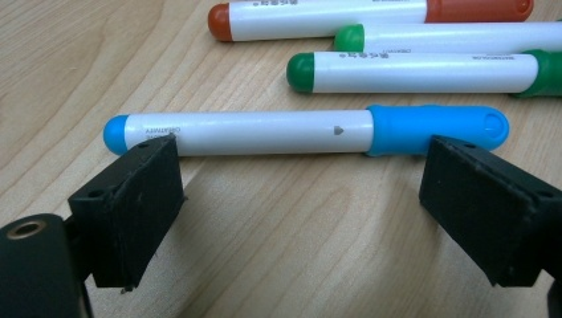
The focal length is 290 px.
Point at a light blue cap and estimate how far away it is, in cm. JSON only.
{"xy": [406, 123], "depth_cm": 9.3}
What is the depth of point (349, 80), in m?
0.104
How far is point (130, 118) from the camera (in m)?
0.095
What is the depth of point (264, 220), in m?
0.096
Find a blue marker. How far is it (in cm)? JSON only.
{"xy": [379, 130], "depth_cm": 9.2}
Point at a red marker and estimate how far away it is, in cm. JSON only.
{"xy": [273, 19], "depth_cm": 11.5}
